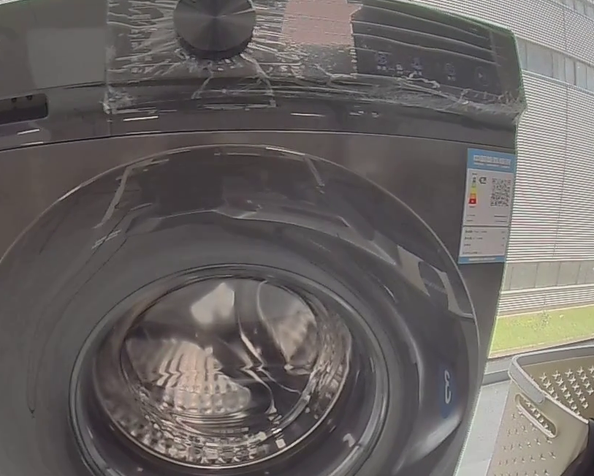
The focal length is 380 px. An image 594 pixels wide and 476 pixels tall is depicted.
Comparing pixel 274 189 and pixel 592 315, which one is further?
pixel 592 315

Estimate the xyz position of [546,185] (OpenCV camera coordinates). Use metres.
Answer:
(0.854, -0.202, 1.202)

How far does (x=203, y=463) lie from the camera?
391 mm

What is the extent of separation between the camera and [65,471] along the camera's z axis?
26.0 cm

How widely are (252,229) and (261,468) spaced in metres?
0.305

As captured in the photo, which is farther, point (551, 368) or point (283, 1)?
point (551, 368)

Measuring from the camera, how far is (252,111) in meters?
0.275

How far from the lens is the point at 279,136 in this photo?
285 millimetres

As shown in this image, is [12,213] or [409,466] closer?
[12,213]

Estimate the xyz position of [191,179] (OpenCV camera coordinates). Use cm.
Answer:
(-6.9, -4.0, 24.9)

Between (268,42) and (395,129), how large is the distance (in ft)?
0.393

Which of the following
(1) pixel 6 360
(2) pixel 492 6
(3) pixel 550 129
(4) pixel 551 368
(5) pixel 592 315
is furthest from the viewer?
(5) pixel 592 315

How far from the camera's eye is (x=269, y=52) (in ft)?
0.886

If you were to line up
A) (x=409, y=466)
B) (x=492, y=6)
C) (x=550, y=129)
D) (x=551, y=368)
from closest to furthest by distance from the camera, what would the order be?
(x=409, y=466)
(x=551, y=368)
(x=492, y=6)
(x=550, y=129)

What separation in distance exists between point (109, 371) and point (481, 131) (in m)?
0.411

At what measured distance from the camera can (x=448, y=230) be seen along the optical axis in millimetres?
343

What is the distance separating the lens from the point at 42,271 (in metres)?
0.230

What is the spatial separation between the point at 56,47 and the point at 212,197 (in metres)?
0.161

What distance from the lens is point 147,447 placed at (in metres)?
0.373

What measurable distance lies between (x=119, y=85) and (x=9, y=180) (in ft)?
0.357

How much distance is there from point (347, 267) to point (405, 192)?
87 mm

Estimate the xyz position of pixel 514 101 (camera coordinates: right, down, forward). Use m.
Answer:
(0.206, -0.133, 0.335)

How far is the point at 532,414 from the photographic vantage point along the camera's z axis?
0.566 meters
